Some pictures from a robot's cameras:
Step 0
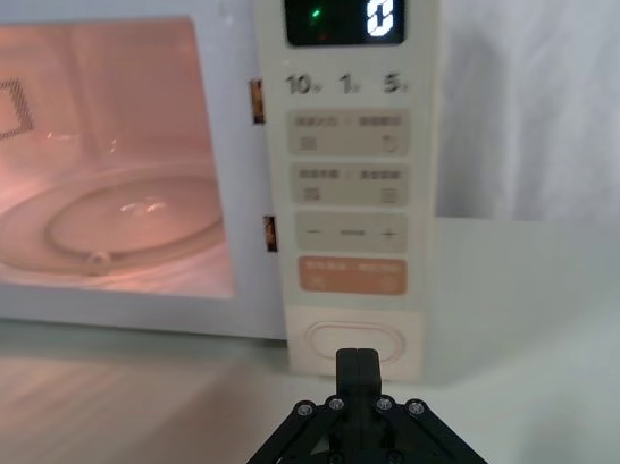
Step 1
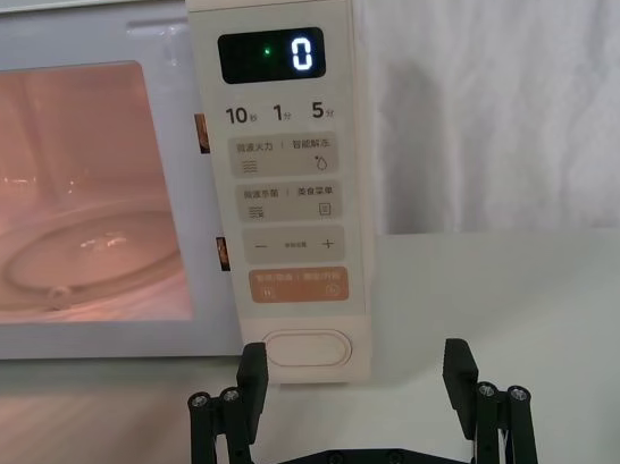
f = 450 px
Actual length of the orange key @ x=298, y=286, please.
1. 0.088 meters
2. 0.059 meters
2

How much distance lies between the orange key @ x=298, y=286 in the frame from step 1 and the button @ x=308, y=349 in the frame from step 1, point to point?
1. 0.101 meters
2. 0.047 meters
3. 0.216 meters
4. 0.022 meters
2

